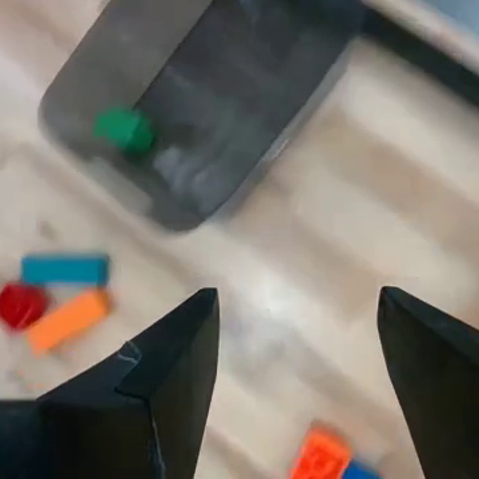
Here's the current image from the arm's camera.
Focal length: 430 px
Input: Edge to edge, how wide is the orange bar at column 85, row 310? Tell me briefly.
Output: Close to 0.026 meters.
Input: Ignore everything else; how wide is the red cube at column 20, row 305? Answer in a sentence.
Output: It measures about 0.037 meters.
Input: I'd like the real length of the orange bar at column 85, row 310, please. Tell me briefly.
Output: Somewhere around 0.076 meters.
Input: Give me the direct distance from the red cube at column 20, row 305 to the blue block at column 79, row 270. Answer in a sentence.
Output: That's roughly 0.057 meters.
